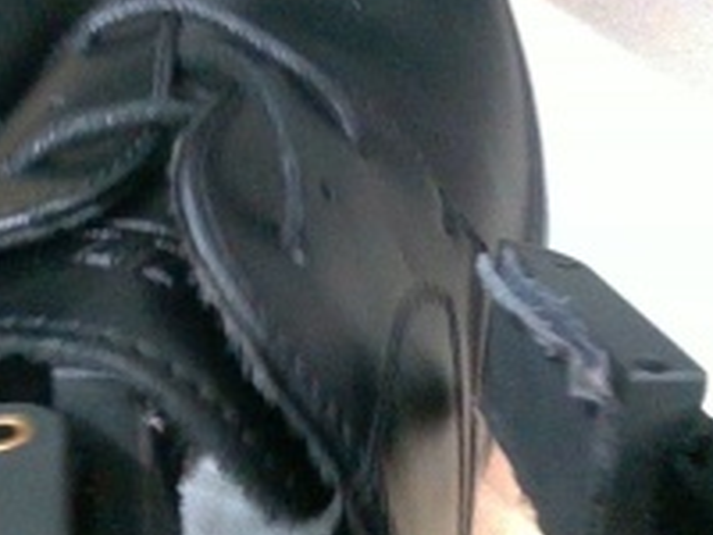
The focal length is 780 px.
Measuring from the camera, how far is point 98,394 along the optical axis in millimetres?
72

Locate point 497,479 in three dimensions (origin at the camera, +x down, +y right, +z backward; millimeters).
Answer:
(48, 31, -179)

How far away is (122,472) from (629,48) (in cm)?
21.7

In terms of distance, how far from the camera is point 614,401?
75 mm

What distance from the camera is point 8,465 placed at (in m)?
0.062

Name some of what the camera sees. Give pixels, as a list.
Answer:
- laces [165, 62]

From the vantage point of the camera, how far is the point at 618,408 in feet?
0.244

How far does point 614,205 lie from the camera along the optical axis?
0.215 metres

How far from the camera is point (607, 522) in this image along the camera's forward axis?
0.078 meters

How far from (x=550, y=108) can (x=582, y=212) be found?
0.035m

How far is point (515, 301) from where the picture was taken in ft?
0.309

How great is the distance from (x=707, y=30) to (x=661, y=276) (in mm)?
91

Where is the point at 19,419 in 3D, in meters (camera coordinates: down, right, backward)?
(0.014, -0.031, -0.068)

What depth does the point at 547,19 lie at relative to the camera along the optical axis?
0.805ft
